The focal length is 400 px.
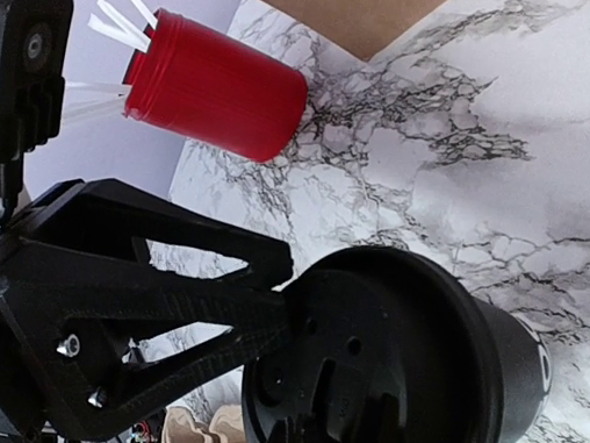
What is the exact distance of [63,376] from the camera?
3.79 inches

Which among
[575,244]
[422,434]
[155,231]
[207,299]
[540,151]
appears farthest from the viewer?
[540,151]

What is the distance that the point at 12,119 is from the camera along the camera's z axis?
88mm

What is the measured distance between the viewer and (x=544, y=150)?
0.581ft

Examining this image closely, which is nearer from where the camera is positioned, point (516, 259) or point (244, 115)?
point (516, 259)

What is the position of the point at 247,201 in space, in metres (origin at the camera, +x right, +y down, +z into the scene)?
(-0.048, -0.020, 0.412)

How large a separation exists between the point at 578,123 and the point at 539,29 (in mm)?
68

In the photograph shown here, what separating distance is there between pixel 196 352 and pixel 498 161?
0.590ft

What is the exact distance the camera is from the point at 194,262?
0.49m

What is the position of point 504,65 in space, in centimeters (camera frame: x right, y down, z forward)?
(12.4, -9.3, 20.4)

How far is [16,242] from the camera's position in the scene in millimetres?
97

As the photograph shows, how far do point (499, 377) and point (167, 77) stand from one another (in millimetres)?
303

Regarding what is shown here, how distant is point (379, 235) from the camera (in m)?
0.26

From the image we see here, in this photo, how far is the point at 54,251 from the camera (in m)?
0.10

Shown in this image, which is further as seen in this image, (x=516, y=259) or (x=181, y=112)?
(x=181, y=112)

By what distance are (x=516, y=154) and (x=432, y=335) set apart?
0.15m

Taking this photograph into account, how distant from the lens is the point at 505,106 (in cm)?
20.0

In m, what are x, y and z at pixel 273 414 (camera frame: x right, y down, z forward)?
(-0.007, 0.061, 0.117)

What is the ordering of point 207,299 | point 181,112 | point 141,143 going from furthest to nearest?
point 141,143 > point 181,112 > point 207,299

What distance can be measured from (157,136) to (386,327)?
0.62m

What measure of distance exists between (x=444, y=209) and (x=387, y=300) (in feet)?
0.47

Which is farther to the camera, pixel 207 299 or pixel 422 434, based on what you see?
pixel 207 299

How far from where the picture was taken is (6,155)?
89 mm
